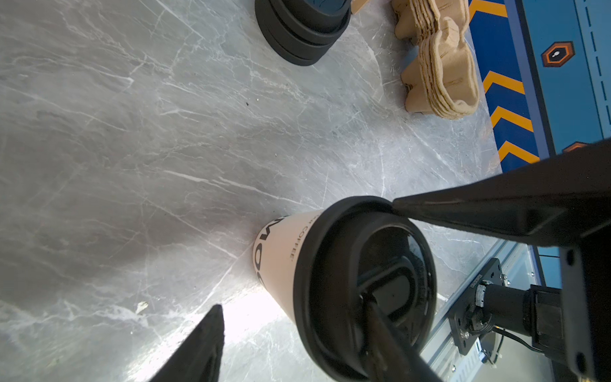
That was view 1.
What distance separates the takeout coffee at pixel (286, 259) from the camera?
It's roughly 12.6 cm from the lens.
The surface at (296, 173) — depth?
Its depth is about 23.2 cm.
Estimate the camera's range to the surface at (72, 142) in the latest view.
13.9 cm.
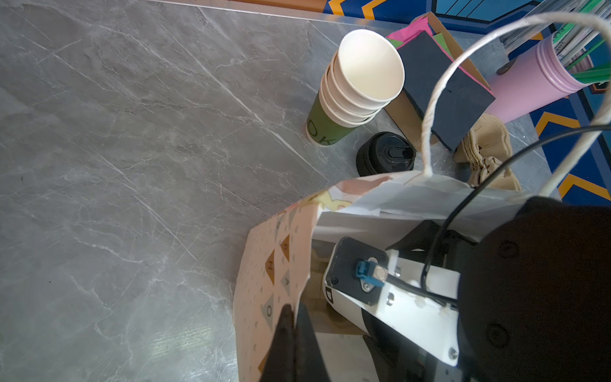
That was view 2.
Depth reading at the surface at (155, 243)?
Maybe 29.6 cm.
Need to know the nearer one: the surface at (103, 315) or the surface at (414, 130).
The closer one is the surface at (103, 315).
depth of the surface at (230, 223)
It's 33.2 cm away.
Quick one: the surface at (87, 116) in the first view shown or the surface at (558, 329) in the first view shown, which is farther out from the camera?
The surface at (558, 329) in the first view shown is the more distant one.
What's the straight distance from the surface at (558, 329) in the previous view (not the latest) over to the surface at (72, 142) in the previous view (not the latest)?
roughly 54.9 cm
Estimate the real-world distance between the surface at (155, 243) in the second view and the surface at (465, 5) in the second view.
Best guess: 82.0 cm.
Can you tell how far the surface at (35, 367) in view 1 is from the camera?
Roughly 12.3 cm from the viewpoint.
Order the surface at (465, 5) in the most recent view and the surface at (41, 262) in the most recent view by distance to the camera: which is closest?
Looks like the surface at (41, 262) in the most recent view.
